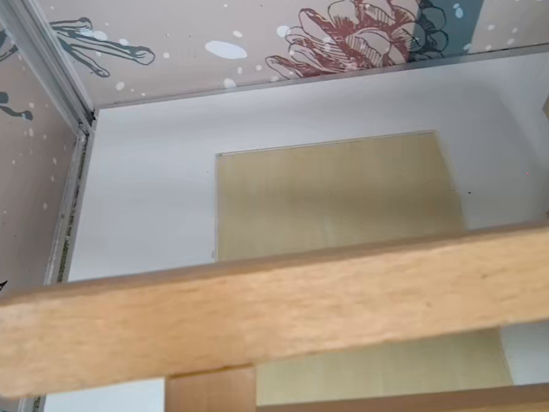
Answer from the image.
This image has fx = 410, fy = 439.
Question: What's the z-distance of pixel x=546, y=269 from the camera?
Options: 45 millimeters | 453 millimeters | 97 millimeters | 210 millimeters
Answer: 97 millimeters

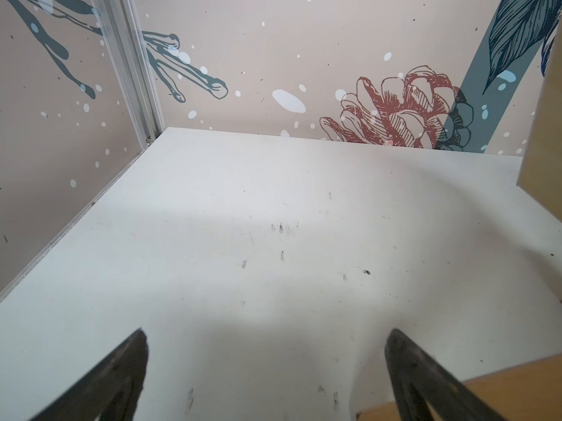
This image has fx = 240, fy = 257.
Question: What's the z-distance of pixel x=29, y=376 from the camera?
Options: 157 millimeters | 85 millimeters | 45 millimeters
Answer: 157 millimeters

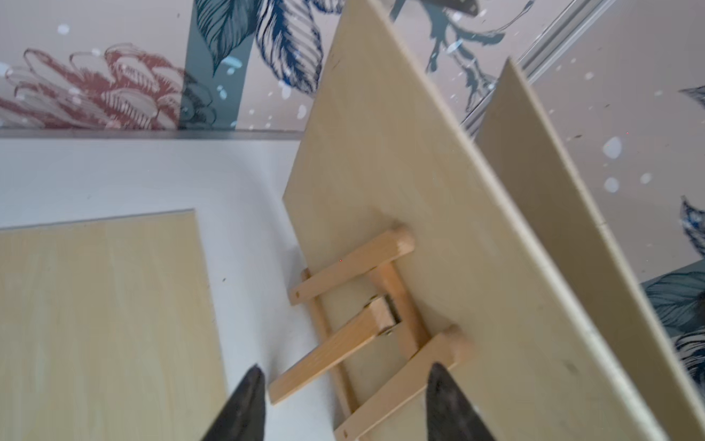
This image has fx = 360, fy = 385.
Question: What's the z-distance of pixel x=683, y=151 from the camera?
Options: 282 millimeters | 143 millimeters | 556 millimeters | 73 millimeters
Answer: 556 millimeters

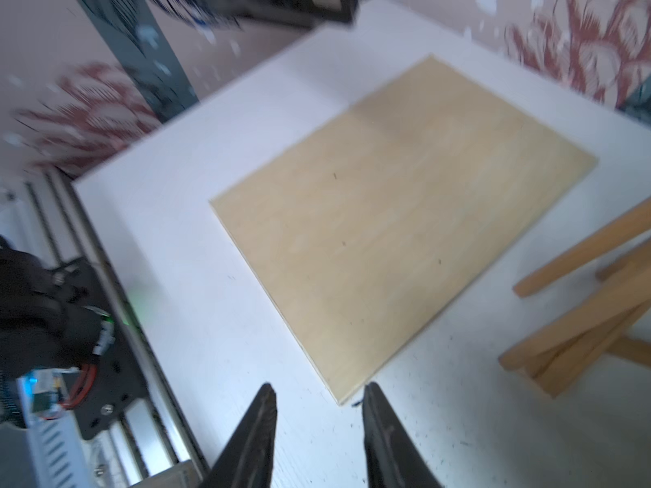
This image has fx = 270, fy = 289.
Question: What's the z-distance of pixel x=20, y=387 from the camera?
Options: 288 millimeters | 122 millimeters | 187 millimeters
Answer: 288 millimeters

